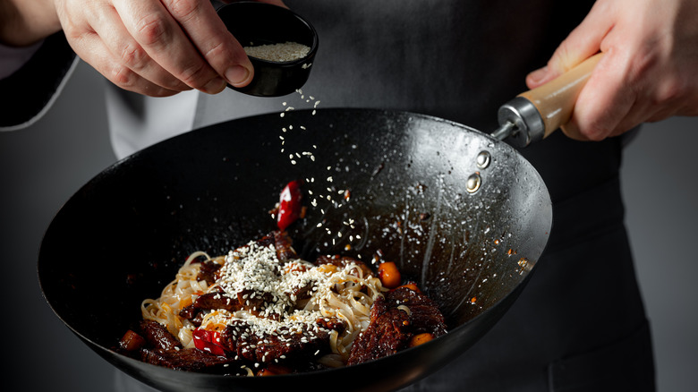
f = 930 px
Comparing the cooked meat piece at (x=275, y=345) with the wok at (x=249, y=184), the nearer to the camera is the cooked meat piece.
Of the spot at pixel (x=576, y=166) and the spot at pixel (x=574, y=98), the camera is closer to the spot at pixel (x=574, y=98).
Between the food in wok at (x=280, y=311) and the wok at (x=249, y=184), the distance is 100 millimetres.
